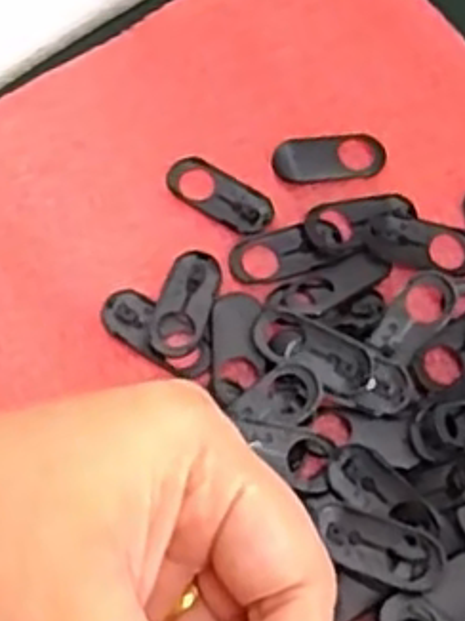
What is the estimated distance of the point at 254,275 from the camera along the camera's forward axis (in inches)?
11.62

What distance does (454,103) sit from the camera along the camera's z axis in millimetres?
318

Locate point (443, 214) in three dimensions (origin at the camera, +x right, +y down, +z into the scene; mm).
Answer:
(59, -27, 302)

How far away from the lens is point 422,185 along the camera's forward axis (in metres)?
0.305

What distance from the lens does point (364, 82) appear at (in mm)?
315

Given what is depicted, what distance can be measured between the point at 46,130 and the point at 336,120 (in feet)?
0.275

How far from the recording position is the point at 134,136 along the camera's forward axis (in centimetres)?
30.9

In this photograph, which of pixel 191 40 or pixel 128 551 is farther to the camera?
pixel 191 40

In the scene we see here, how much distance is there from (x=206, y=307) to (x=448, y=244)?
0.069m

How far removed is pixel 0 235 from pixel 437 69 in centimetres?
13.8

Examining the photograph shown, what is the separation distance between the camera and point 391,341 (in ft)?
0.945

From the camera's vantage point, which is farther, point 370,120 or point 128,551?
point 370,120

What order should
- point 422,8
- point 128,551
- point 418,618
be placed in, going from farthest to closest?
point 422,8 > point 418,618 > point 128,551

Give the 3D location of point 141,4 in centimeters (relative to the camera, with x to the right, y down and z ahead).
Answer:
(-2.8, -9.4, 32.6)

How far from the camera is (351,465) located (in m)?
0.268

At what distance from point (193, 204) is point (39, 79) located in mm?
62

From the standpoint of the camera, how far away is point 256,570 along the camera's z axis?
214 millimetres

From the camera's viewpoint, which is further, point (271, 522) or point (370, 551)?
point (370, 551)

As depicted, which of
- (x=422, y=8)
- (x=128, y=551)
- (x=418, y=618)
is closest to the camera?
(x=128, y=551)

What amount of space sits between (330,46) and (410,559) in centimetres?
14.9

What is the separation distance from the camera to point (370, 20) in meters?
0.323

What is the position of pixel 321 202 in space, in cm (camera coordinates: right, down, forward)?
(2.5, -3.0, 30.3)

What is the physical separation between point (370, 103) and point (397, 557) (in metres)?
0.128
